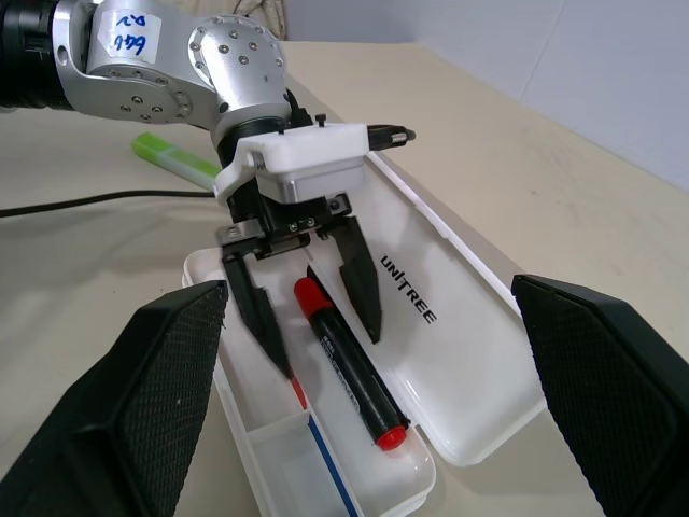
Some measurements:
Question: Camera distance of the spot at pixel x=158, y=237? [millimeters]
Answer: 323 mm

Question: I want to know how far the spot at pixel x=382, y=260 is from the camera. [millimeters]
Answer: 262 mm

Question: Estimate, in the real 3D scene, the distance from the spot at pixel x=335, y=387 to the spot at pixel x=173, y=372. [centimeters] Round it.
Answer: 19 cm

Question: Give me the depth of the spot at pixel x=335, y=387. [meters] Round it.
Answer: 0.25 m

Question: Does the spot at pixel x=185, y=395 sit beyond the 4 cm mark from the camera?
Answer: yep

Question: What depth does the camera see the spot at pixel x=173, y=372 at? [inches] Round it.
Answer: 3 in

